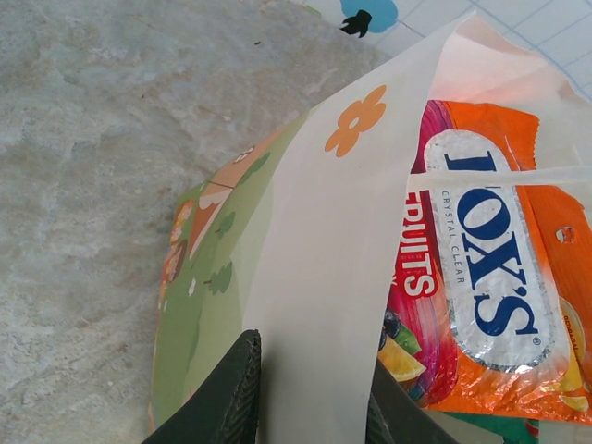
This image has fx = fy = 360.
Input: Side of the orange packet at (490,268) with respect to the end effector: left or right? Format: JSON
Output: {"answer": "right"}
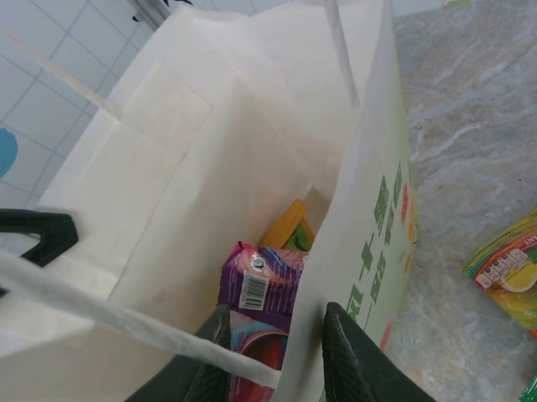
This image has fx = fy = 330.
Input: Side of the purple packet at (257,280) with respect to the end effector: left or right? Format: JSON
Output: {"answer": "left"}
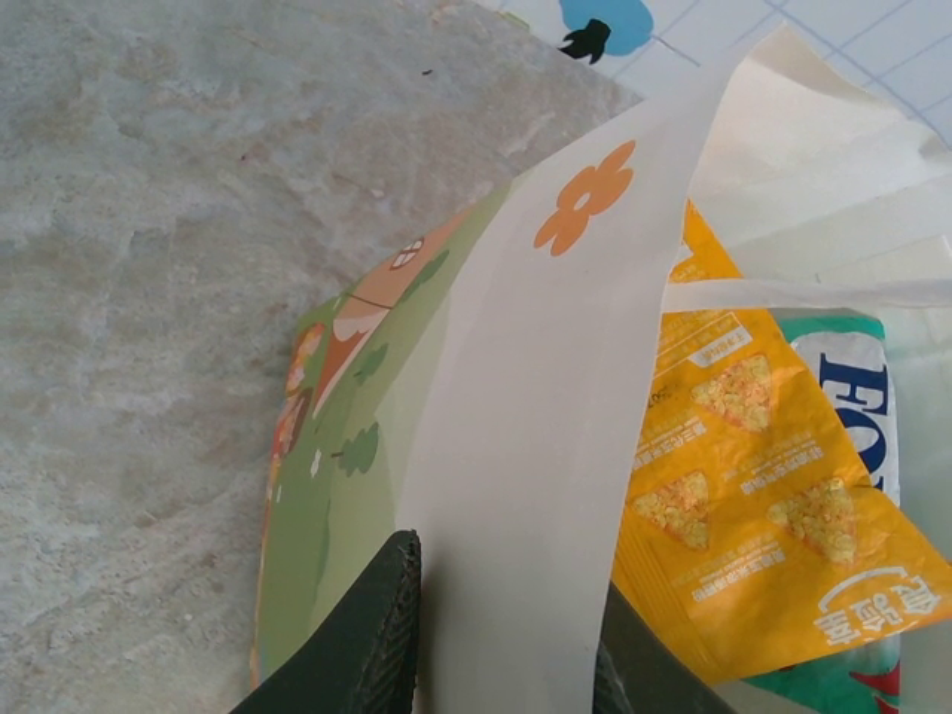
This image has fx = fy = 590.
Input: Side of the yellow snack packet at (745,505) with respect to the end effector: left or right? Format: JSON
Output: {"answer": "right"}
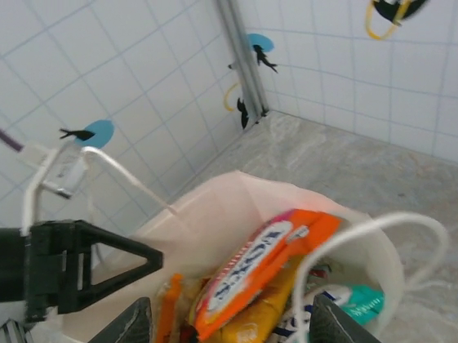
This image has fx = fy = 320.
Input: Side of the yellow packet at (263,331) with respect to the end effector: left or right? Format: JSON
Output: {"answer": "right"}
